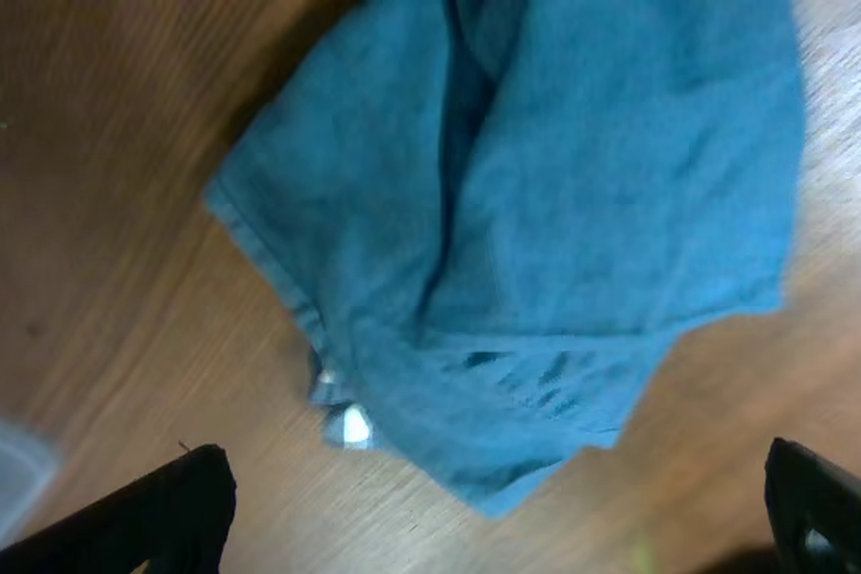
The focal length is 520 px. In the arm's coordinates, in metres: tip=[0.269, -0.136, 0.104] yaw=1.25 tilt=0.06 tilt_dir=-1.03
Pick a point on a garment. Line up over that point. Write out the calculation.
Garment: pixel (504, 188)
Spot straight below the gripper: (490, 292)
Gap right in the image ≈ 0.003 m
Gap up in the image ≈ 0.033 m
Image right, in the arm's axes = (cos(yaw), sin(yaw)) = (cos(1.25), sin(1.25)) = (0.315, 0.949)
Image up, in the arm's axes = (-sin(yaw), cos(yaw)) = (-0.949, 0.315)
Move = gap right · image right + gap up · image up = 0.003 · (0.315, 0.949) + 0.033 · (-0.949, 0.315) = (-0.030, 0.013) m
Target = tip + move = (0.269, -0.136) + (-0.030, 0.013) = (0.239, -0.123) m
Distance to move = √((-0.030)² + 0.013²) = 0.033 m
Lined up before the move (within 0.02 m)? 0.033 ≥ 0.02, so no
